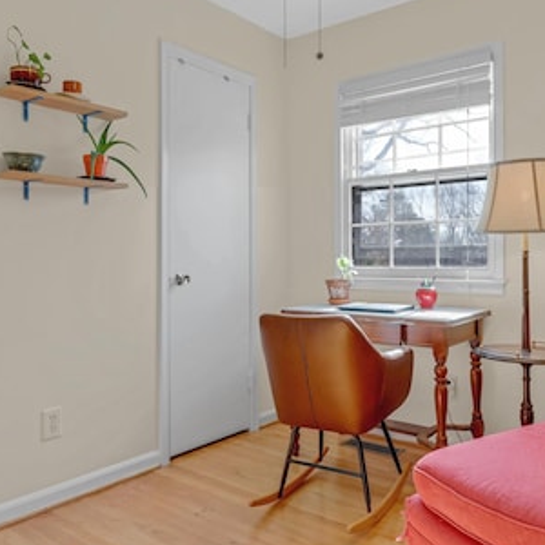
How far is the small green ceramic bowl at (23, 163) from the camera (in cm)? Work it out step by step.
Edges: (2, 158), (43, 161)
Real size ≈ 16.4 cm
Size in the image = √((43 - 2)² + (161 - 158)²) = 41 px
Focal length ≈ 580 px
Distance from the camera = focal length · real size / size in the image = 580 · 16.4 / 41 = 232.0 cm
